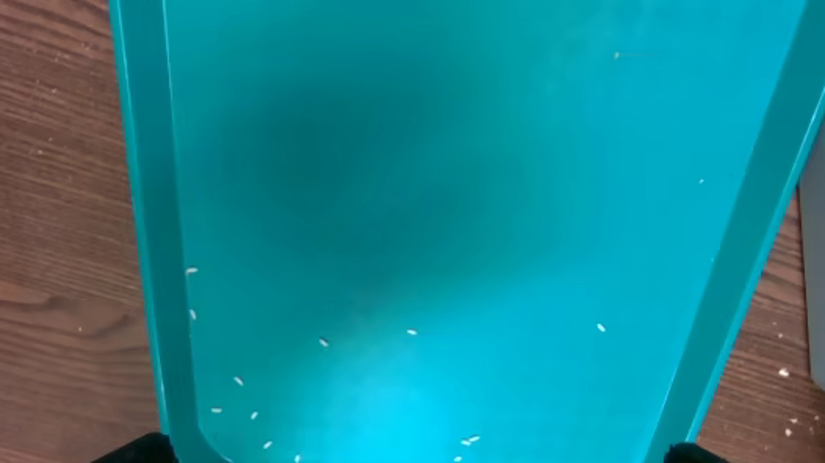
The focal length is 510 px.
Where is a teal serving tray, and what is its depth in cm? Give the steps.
Location: (420, 186)
Edge pixels: (141, 264), (763, 264)
Size in pixels = 763 − 141 = 622 px
True size ≈ 30.4 cm
Depth = focal length × true size / size in pixels = 510 × 30.4 / 622 = 24.9 cm
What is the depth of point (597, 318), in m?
0.27
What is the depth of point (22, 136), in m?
0.24
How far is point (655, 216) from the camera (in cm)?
25.0
